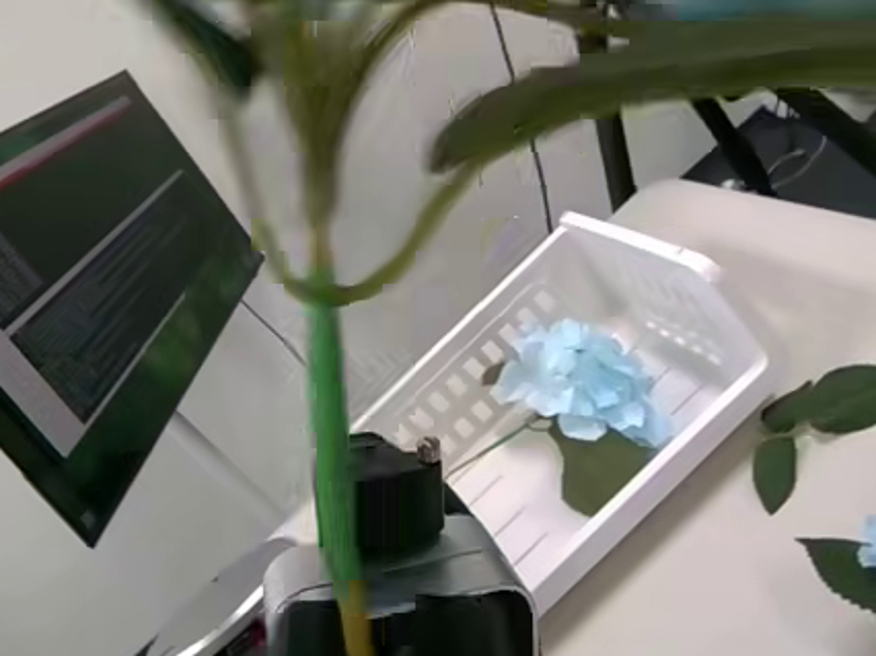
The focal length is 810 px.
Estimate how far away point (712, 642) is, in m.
0.506
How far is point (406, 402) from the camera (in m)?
0.815
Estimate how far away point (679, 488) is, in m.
0.618
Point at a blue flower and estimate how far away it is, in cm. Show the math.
Location: (589, 385)
Opposite edges: (516, 349), (669, 428)
Apparent size = sqrt((669 - 516)**2 + (428 - 349)**2) = 172 px
Actual size ~ 13.8 cm
Distance from the camera = focal length * actual size / apparent size = 810 * 13.8 / 172 = 65.0 cm
